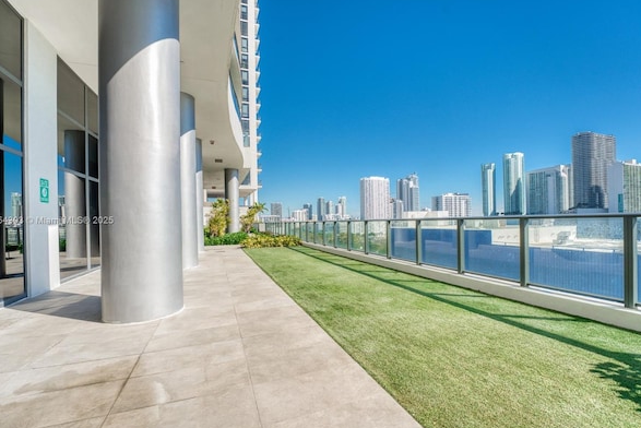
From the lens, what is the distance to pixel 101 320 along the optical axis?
428cm

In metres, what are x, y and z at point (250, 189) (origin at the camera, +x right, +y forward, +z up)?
(-7.56, 32.09, 2.60)

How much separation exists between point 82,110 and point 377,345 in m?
9.99

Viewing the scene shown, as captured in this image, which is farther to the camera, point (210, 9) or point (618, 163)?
point (618, 163)

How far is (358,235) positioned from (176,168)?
22.3ft

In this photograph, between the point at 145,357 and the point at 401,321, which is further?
the point at 401,321

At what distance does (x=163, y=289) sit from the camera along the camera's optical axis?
439 cm

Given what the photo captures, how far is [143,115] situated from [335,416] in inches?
174

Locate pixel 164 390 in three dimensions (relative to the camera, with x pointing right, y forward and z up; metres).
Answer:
(-1.31, 2.45, -1.48)

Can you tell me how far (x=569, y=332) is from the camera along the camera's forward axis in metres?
3.45

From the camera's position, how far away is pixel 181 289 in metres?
4.73

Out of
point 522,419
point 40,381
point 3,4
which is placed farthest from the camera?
point 3,4

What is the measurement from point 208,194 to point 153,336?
43698mm

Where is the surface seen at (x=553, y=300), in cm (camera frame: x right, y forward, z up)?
(342, 427, -128)

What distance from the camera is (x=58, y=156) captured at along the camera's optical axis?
6789 millimetres

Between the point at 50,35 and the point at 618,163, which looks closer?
the point at 50,35

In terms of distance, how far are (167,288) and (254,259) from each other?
6.29 m

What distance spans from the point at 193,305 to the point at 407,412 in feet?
13.3

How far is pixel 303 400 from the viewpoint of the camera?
2246 mm

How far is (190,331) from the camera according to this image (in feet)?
12.4

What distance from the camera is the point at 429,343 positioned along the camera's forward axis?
3225mm

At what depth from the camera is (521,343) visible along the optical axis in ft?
10.5

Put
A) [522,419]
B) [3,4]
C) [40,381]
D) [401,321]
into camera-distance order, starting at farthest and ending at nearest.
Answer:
1. [3,4]
2. [401,321]
3. [40,381]
4. [522,419]
